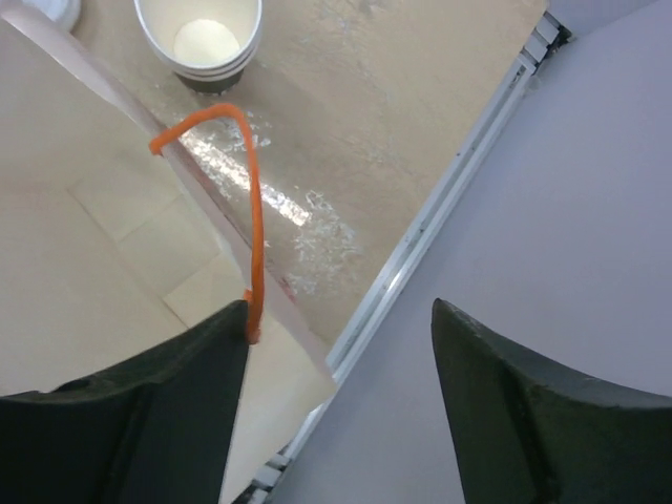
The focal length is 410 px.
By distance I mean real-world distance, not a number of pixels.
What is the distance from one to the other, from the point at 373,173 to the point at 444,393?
0.373m

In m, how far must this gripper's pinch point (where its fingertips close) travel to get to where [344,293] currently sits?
0.335

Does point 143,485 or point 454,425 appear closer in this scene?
point 143,485

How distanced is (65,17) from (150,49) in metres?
0.070

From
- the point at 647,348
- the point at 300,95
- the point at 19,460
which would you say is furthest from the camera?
the point at 300,95

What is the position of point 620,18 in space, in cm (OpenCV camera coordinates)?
(32.5, -28.3, 48.1)

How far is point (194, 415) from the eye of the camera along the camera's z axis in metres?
0.093

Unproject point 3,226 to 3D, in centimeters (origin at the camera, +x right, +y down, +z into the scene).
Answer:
(-32.3, -3.0, 38.7)

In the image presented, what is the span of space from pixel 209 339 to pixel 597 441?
84 millimetres

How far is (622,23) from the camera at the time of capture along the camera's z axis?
473 mm

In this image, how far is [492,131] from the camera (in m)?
0.536

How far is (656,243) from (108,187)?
0.470m

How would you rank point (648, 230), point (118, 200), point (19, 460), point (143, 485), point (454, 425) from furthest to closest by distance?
point (118, 200) > point (648, 230) > point (454, 425) > point (143, 485) > point (19, 460)

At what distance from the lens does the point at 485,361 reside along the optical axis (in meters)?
0.093

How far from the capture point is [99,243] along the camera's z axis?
0.410 m

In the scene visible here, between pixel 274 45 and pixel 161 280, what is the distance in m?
0.274

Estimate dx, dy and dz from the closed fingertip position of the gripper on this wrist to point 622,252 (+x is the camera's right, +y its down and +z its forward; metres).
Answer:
(0.205, -0.022, 0.150)

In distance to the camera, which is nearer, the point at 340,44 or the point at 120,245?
the point at 120,245

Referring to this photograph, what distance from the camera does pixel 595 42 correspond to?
19.55 inches

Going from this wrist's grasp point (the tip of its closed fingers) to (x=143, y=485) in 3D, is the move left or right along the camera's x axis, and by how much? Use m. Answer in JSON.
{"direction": "left", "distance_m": 0.034}

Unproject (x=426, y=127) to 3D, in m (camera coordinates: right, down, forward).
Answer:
(0.098, -0.155, 0.488)

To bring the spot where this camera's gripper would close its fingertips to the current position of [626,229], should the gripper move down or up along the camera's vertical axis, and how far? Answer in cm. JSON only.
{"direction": "up", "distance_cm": 4.0}

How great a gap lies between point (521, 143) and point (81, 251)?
0.503 meters

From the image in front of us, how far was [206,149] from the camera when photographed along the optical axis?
42.7cm

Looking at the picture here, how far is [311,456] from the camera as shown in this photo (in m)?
0.497

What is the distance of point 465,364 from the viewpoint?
0.355 feet
